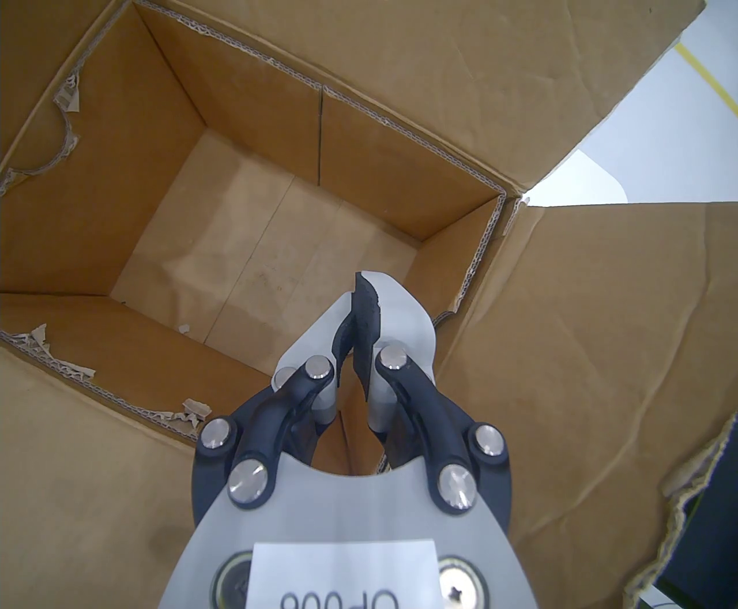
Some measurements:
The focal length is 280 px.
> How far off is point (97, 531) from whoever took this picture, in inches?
5.2 in
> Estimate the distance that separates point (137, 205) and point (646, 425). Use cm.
40.0 cm
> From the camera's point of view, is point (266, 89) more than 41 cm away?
nope
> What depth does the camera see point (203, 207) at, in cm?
30.8 cm
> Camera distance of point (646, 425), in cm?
9.9 cm
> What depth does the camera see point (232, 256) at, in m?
0.313 m
